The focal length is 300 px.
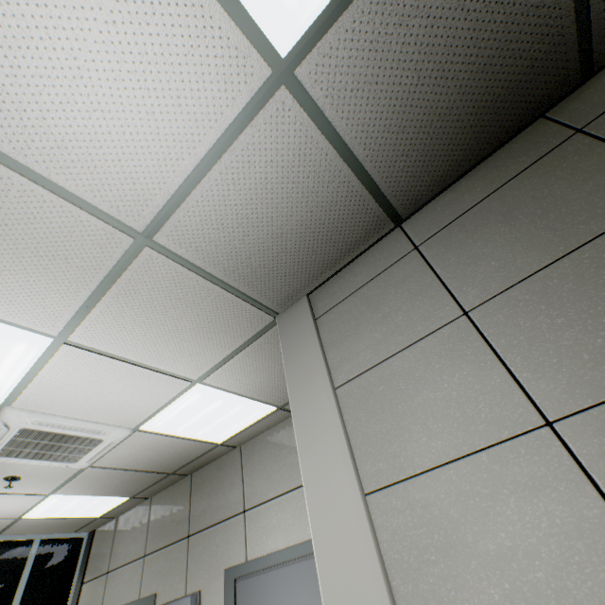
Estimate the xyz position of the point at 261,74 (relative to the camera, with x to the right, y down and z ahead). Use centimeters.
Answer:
(-16, -87, 115)

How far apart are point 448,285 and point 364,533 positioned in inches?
43.1

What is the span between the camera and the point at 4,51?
0.99 meters

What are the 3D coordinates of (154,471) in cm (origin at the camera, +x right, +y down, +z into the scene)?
(-186, 212, 381)

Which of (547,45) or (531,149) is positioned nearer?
(547,45)

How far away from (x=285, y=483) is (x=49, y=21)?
11.4 ft

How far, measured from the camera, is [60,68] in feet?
3.41

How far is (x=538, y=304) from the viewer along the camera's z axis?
1140 mm

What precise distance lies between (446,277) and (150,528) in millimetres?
5038

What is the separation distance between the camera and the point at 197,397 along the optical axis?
272 cm

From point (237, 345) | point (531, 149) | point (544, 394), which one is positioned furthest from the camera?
point (237, 345)

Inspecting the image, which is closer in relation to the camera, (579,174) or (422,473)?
(422,473)

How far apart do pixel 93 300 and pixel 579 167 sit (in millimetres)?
2493

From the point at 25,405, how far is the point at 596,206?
3664 mm

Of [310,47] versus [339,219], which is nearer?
[310,47]

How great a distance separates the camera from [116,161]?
127 cm

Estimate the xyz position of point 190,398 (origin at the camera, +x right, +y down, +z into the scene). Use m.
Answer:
(-1.00, 0.86, 2.71)

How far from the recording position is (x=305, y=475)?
1439 mm

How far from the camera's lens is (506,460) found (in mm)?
1005

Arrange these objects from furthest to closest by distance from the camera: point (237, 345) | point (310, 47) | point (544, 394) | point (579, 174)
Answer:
1. point (237, 345)
2. point (579, 174)
3. point (310, 47)
4. point (544, 394)

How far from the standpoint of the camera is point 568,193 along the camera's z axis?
4.08 feet

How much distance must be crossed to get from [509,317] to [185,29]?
61.7 inches

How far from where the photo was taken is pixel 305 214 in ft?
5.28
